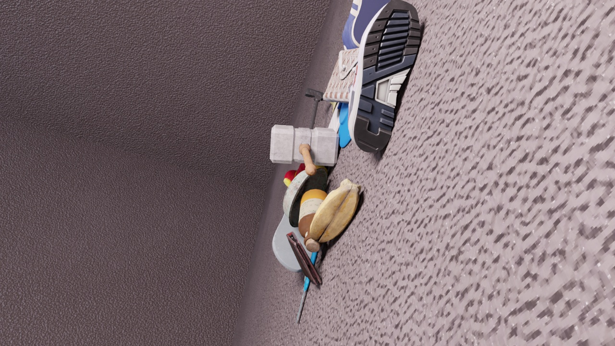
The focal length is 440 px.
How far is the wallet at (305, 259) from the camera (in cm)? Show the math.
Opposite edges: (287, 233), (318, 286)
Physical span: about 12.7 cm
Apparent span = sqrt((318 - 287)^2 + (286 - 233)^2) = 61 px
Depth = focal length * physical span / apparent span = 440 * 12.7 / 61 = 91.6 cm
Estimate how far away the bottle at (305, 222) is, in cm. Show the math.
Opposite edges: (316, 189), (308, 251)
Physical span: about 13.5 cm
Apparent span = sqrt((316 - 308)^2 + (251 - 189)^2) = 63 px
Depth = focal length * physical span / apparent span = 440 * 13.5 / 63 = 94.3 cm
